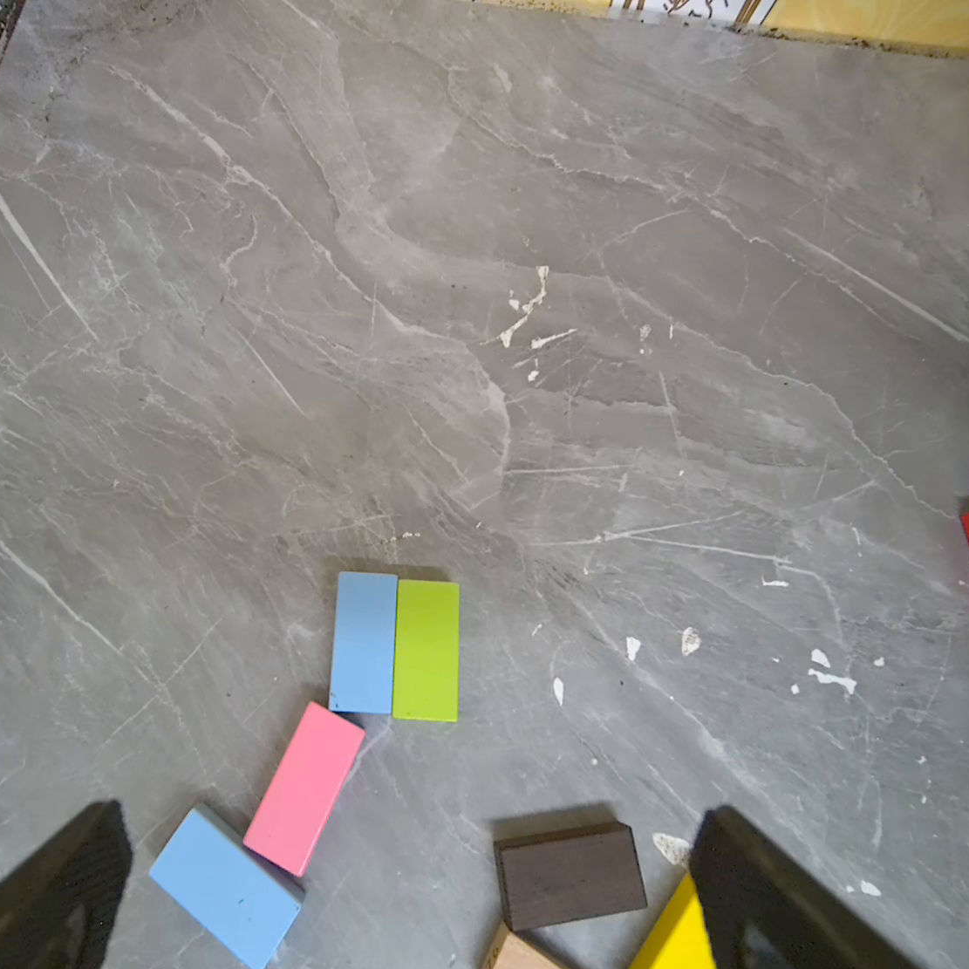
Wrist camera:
Input: For a grab at the centre of this view, which way would the grab be too far relative to the sky-blue block at (223, 884), right or left?
Output: Right.
Input: In pixel coordinates with the origin at the top-left and y increasing downward, which has the larger y value: the sky-blue block at (223, 884) or the lime-green block at (426, 601)?
Output: The sky-blue block.
Input: If someone behind the camera can't find the lime-green block at (426, 601), should I say check to the left or right of the sky-blue block at (223, 884)?
Output: Right.
